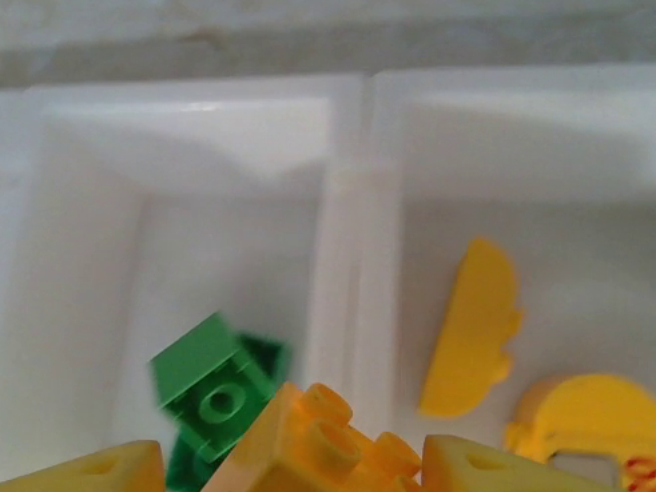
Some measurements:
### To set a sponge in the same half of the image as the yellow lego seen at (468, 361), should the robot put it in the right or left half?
Right.

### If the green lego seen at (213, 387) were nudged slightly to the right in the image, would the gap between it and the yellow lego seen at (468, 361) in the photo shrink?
Yes.

